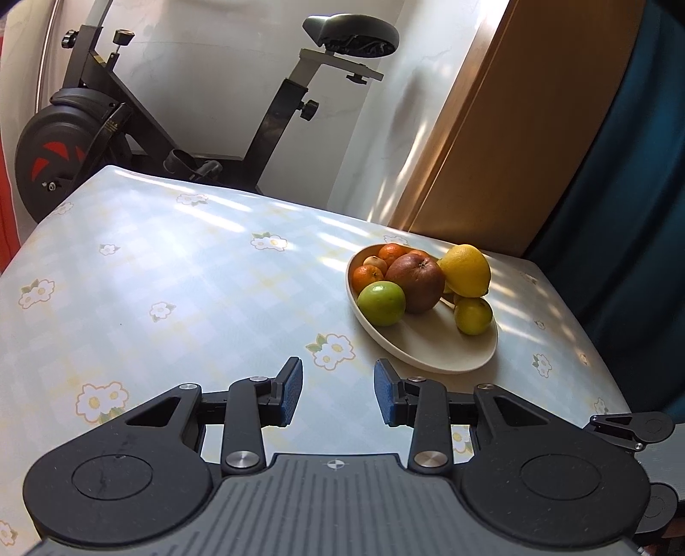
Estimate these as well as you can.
1. Relative to where the big lemon at (465,267) is, is the exercise bike at (105,110) farther from the lens or closer to it?
farther
2. With the exercise bike at (105,110) as the reference, is the green apple at (381,302) to its left or right in the image?
right
3. Could you check if the exercise bike at (105,110) is to the left or right of the red apple at (419,276) in this image?
left
